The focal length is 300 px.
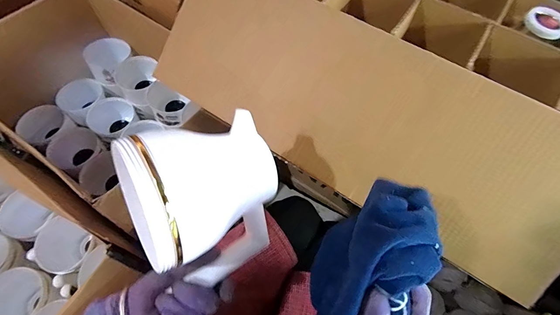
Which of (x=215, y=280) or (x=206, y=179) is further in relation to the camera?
(x=215, y=280)

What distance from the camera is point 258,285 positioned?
439 millimetres

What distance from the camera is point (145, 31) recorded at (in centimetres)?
107.6

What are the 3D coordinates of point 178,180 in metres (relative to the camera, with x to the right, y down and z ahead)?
(-0.099, 0.023, 0.293)

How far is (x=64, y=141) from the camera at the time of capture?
3.031 feet

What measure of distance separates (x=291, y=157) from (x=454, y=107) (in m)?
0.236

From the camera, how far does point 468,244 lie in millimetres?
398

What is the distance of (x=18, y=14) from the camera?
801 millimetres

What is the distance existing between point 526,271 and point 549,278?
0.025m

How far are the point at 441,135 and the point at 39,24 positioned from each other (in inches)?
42.08

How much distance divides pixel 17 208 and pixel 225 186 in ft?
2.585

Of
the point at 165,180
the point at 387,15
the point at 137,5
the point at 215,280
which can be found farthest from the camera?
the point at 137,5

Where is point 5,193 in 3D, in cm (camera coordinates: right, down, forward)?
(-68.9, 9.0, 75.0)

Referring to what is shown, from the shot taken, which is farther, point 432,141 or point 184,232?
point 432,141

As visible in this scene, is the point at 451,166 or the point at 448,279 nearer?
the point at 451,166

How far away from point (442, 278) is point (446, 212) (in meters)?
0.273

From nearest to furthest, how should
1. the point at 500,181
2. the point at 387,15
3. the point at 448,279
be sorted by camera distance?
the point at 500,181 < the point at 387,15 < the point at 448,279

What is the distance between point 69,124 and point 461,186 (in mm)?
1055

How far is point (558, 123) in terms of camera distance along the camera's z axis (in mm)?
361

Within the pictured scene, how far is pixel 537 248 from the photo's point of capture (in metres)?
0.377

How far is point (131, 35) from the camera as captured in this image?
1058 mm

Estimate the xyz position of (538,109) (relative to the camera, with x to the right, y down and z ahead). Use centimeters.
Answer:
(31.6, -5.8, 36.6)

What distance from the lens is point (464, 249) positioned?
1.308 ft
